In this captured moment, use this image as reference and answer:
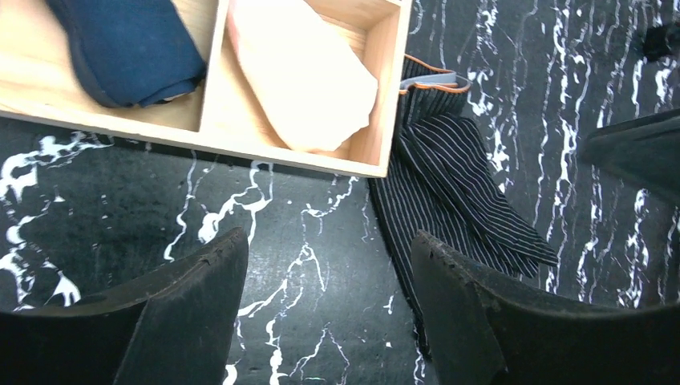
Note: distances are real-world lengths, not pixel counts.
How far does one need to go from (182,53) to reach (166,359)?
16.2cm

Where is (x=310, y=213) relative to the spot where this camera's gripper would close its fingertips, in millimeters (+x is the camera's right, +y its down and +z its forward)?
(-15, -4, 111)

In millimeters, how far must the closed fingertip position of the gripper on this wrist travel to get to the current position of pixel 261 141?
113

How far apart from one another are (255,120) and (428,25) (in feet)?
0.564

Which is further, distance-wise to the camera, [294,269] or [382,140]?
[294,269]

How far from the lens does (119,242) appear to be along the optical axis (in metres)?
0.212

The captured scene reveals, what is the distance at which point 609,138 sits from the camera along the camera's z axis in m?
0.160

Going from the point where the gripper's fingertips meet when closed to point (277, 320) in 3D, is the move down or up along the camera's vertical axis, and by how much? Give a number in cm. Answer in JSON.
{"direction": "down", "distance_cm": 7.4}

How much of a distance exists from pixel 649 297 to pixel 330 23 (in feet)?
1.742

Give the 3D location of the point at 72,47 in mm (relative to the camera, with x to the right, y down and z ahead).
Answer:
(-137, -78, 180)

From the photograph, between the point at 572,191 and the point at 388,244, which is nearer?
the point at 388,244

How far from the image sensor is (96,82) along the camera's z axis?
6.90 inches

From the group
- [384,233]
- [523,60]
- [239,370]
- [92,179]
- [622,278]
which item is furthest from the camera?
[622,278]

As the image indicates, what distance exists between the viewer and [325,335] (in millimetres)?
271

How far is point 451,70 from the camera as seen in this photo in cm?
30.1

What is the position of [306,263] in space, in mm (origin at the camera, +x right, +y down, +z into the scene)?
(-20, 51, 262)

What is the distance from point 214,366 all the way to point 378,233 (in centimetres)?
19.2

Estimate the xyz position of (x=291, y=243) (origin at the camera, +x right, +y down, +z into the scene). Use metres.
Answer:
(-0.031, 0.035, 0.256)

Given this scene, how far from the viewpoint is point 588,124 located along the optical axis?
0.380m

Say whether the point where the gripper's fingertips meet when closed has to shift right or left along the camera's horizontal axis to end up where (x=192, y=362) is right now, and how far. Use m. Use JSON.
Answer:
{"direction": "left", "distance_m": 0.035}

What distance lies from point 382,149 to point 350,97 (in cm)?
3.9

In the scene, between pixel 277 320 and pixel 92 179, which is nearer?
pixel 92 179

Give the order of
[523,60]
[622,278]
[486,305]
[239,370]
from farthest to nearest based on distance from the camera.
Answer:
[622,278] → [523,60] → [239,370] → [486,305]

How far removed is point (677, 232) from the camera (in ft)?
1.535

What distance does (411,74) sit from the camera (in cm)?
26.2

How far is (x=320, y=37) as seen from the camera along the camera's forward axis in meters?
0.211

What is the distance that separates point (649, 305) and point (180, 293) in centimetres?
59.6
